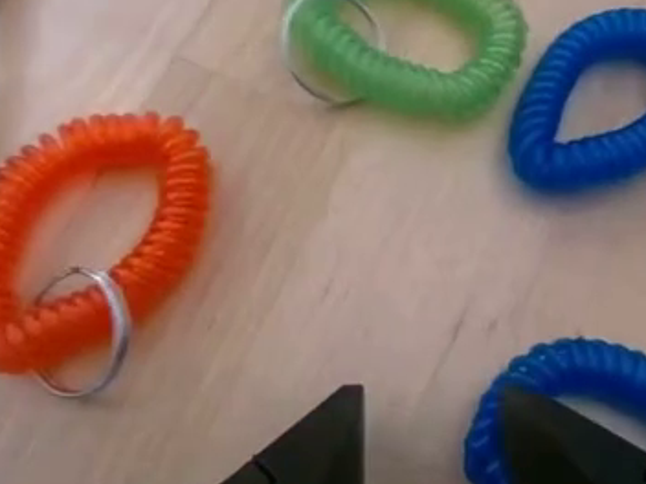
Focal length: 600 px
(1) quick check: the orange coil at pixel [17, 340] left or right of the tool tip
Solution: left
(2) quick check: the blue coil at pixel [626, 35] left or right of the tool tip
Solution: right
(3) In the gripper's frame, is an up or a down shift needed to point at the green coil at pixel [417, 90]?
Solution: up
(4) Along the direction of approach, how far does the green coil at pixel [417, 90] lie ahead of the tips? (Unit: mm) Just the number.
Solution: 43
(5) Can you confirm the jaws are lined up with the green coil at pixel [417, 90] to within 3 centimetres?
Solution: No
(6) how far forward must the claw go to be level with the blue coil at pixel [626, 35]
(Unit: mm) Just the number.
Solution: 56
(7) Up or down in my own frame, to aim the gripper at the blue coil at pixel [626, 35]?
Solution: up
